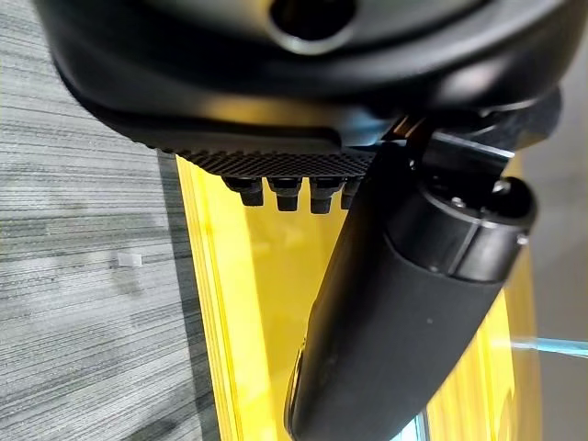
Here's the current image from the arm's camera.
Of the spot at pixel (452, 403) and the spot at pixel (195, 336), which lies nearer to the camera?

the spot at pixel (452, 403)

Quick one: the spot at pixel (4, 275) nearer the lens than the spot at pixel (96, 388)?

yes

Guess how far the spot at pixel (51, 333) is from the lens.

453 millimetres

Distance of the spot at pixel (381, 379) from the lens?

67 millimetres

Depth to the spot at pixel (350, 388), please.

69 millimetres

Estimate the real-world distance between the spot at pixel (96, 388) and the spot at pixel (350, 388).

617 millimetres

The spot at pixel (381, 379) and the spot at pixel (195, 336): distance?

638 millimetres

